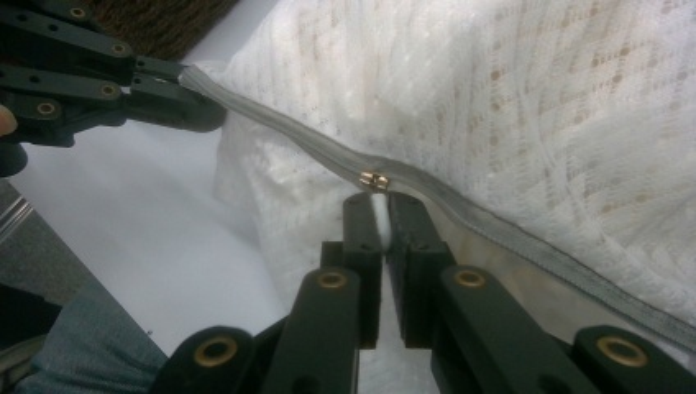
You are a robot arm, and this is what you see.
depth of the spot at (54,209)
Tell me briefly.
It's 10 inches away.
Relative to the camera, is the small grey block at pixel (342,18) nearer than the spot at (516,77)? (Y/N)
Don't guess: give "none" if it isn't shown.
none
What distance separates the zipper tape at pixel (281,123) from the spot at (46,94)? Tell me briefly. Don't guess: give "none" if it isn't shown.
My estimate is 4 inches.
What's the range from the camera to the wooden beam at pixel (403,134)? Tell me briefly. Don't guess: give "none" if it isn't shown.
none
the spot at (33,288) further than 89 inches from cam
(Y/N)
N
